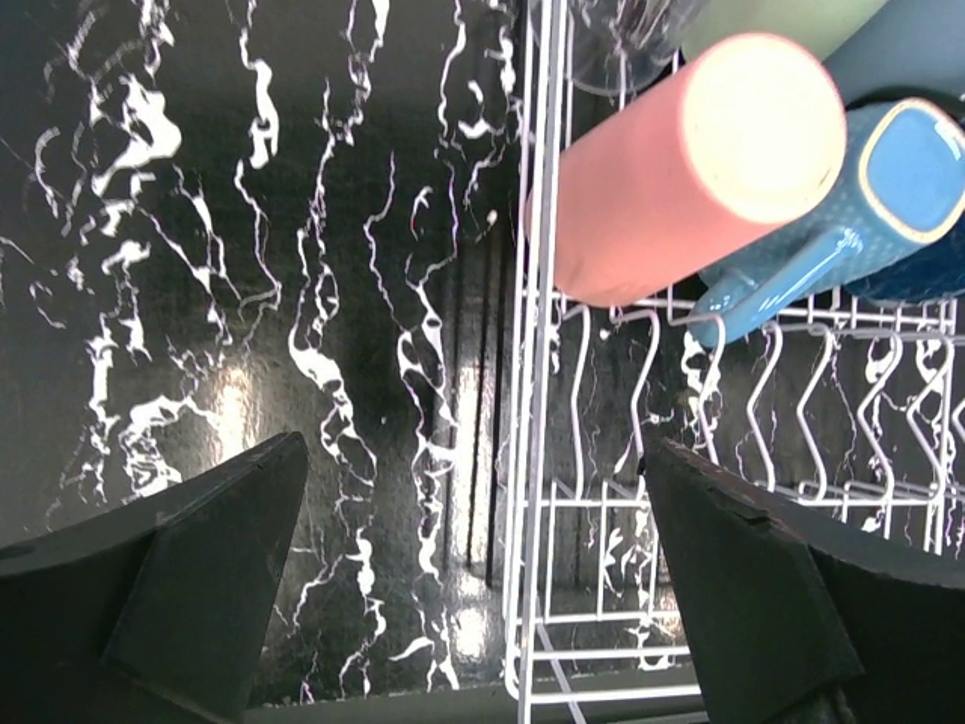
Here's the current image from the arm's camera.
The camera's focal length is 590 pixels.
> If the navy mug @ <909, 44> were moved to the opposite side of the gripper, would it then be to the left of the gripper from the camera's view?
Yes.
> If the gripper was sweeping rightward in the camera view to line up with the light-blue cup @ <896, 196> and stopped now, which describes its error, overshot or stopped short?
Stopped short.
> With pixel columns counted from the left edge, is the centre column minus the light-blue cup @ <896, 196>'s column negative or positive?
Negative.
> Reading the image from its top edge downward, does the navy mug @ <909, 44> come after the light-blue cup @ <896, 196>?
No.
